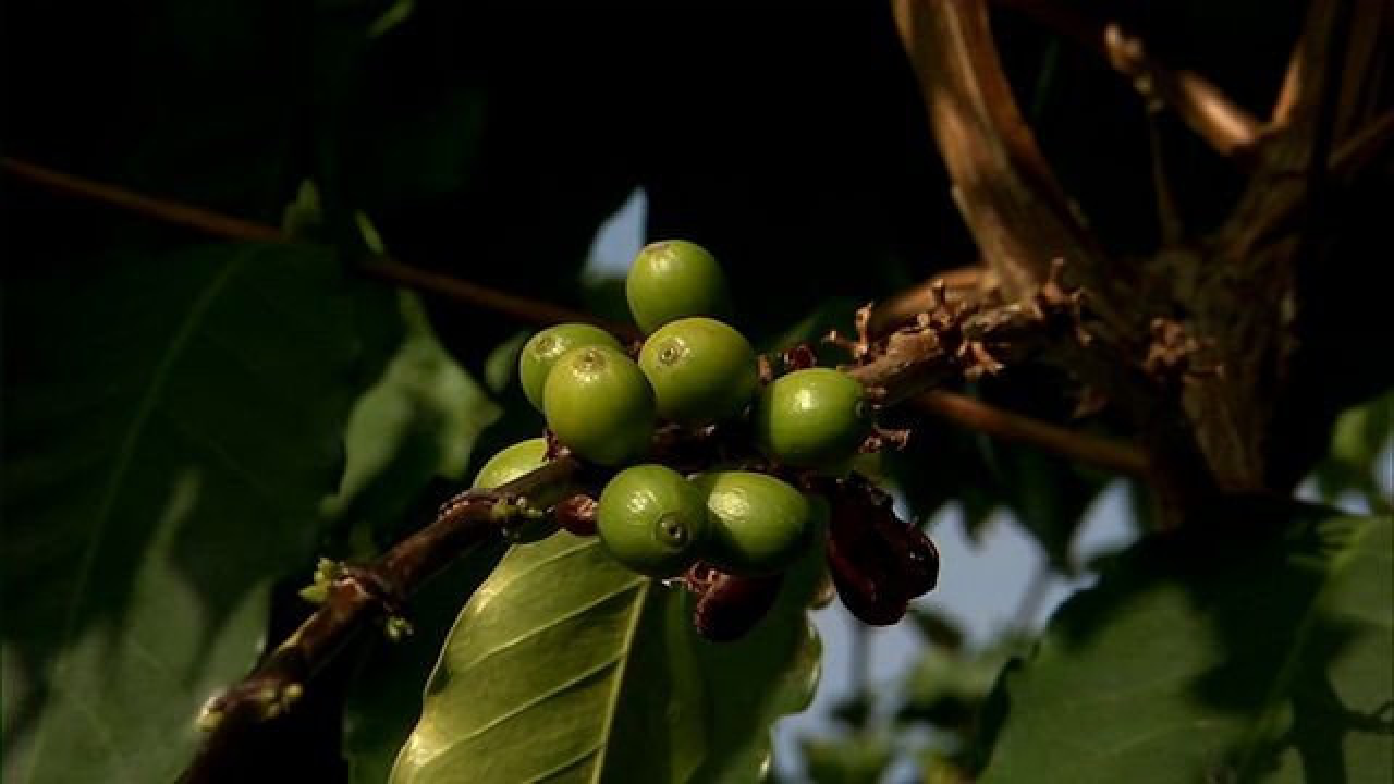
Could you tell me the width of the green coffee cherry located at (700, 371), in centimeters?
about 1.4 centimetres
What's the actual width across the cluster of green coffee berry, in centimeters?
about 3.8 centimetres
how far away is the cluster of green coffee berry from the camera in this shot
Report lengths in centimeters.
about 33.9 centimetres
